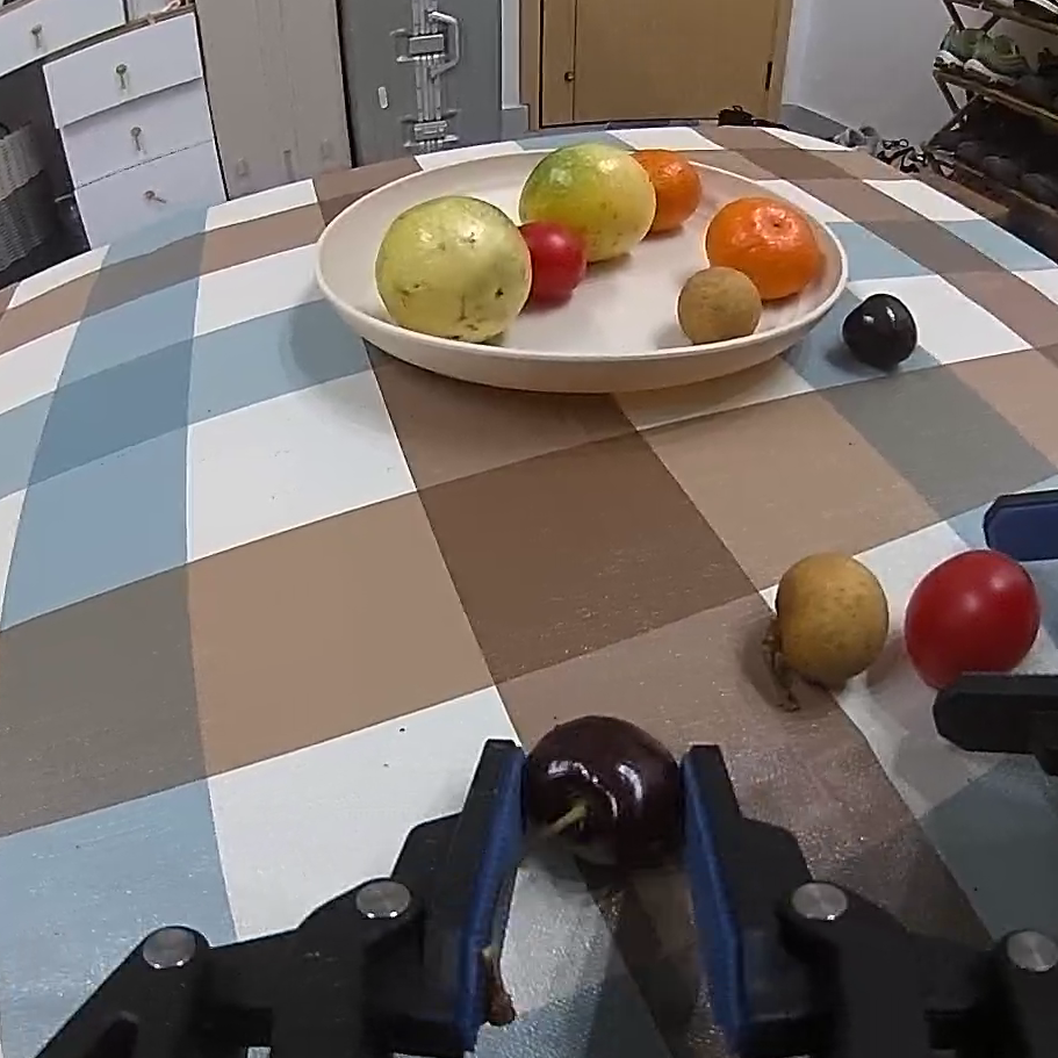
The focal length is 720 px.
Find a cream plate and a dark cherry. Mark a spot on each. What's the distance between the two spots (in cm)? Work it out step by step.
Cream plate: at (618, 335), depth ≈ 23.5 cm
Dark cherry: at (598, 781), depth ≈ 11.2 cm
Offset in the image plane ≈ 11.6 cm
Depth offset = 23.5 - 11.2 = 12.3 cm
Distance = sqrt(offset in the image plane^2 + depth offset^2) = sqrt(11.6^2 + 12.3^2) = 16.9 cm
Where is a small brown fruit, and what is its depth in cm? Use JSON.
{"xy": [721, 303], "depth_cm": 21.0}
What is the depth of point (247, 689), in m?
0.146
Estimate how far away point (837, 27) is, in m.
1.839
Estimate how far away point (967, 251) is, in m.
0.327
